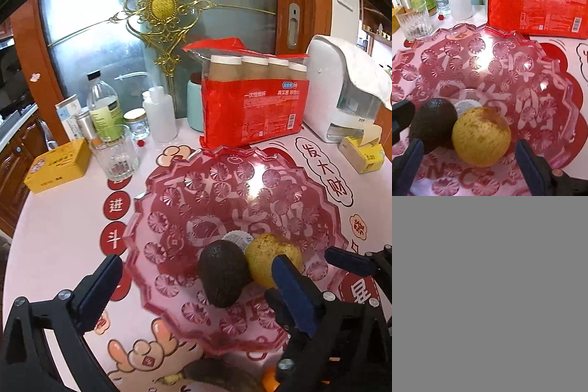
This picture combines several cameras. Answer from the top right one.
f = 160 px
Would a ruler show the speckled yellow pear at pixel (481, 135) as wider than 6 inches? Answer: no
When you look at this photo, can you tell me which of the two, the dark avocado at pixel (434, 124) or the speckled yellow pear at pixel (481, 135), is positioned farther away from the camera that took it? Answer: the dark avocado
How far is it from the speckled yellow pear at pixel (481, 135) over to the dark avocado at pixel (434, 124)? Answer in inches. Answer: 2.4 inches
